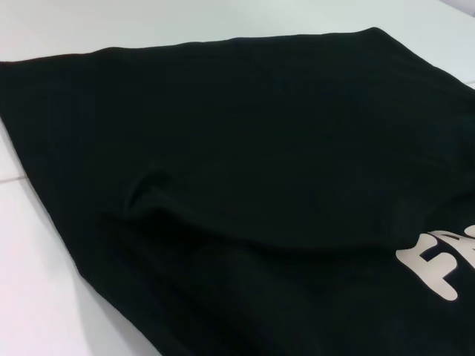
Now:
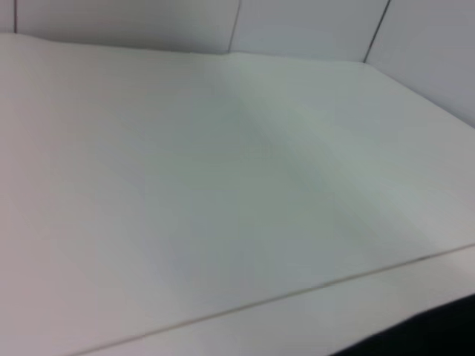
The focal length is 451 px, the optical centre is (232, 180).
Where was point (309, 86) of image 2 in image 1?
out of view
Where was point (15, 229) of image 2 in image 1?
out of view
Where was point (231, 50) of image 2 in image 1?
out of view
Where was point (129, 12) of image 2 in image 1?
out of view
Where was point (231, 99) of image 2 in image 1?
out of view
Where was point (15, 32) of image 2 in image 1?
out of view
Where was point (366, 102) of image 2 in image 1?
out of view
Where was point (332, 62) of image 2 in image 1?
out of view
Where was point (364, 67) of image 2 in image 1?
out of view
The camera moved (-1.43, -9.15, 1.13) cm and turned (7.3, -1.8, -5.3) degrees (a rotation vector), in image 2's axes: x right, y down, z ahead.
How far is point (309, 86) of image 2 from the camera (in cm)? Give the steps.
Same point in image 1: out of view, so can't triangulate
Estimated depth ≈ 85.6 cm
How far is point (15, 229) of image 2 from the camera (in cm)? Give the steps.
Same point in image 1: out of view, so can't triangulate
Estimated depth ≈ 37.3 cm
